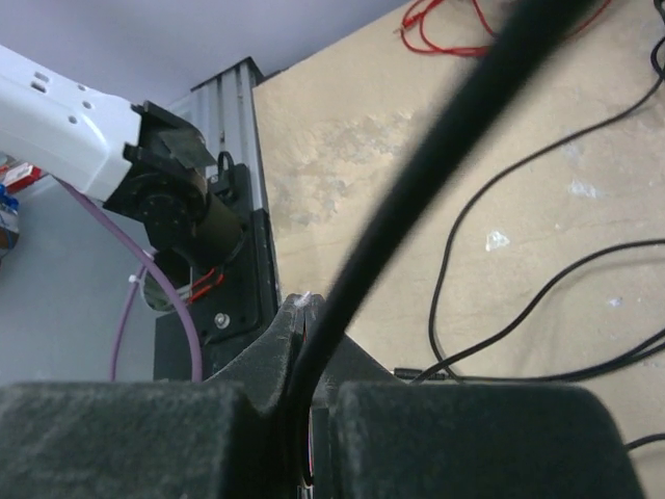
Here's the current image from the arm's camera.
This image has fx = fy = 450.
Q1. Could you estimate how far point [475, 227] is from the camera? I need it in meters. Round it. Tell me briefly.
A1. 0.35 m from the camera.

Q2. I need to know which is nearer the camera, point [497, 343] or point [118, 320]. Tell me briefly.
A2. Point [497, 343], by the look of it.

Q3. Say the depth of point [52, 306]. I need it in meters. Round it. Tell me briefly.
A3. That's 0.52 m.

Q4. Point [126, 152] and point [460, 183]: which one is nearer to the camera? Tell me briefly.
A4. That's point [126, 152].

Q5. Roughly how far is point [460, 183] from point [118, 320] in the actual scene? I need it in meters. Round it. Tell me briefly.
A5. It comes to 0.36 m.

